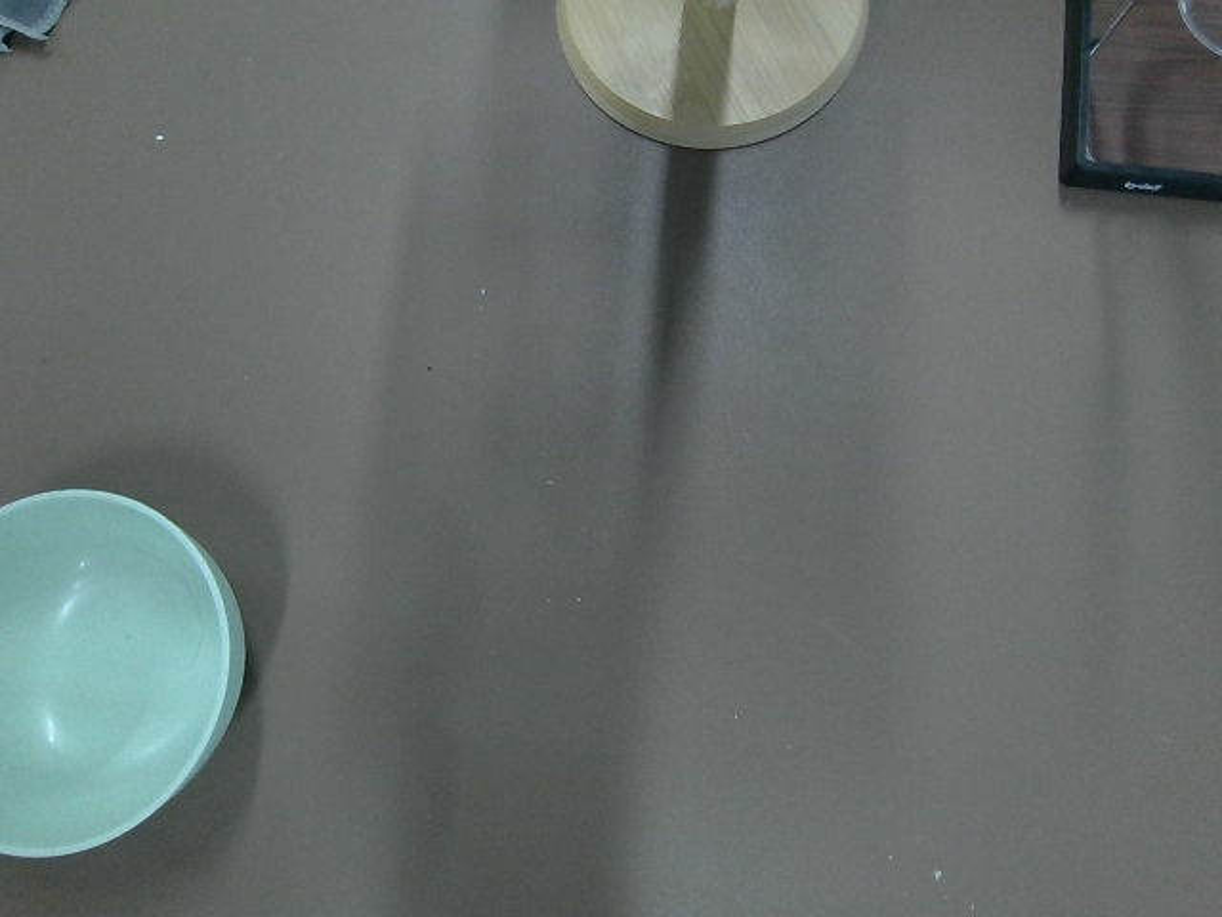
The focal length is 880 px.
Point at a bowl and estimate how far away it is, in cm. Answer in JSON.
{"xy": [121, 621], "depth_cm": 38.4}
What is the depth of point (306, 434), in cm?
40.2
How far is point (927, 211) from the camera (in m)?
0.411
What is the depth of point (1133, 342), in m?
0.395
